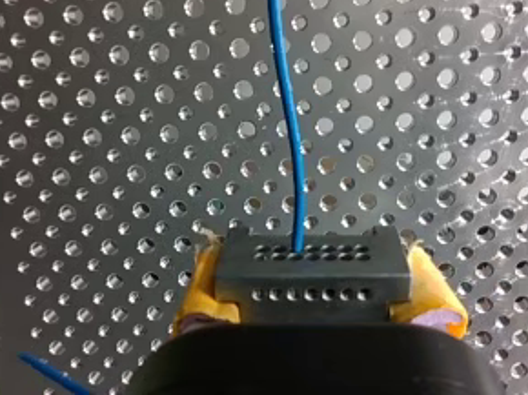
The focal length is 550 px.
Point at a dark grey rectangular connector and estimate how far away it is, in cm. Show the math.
Position in the image: (335, 283)
Edges: (215, 275), (408, 275)
Apparent size = 408 - 215 = 193 px
Physical size: about 4.1 cm
Distance = focal length * physical size / apparent size = 550 * 4.1 / 193 = 11.7 cm
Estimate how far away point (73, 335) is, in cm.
31.5
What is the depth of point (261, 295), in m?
0.118
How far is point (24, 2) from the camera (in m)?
0.267
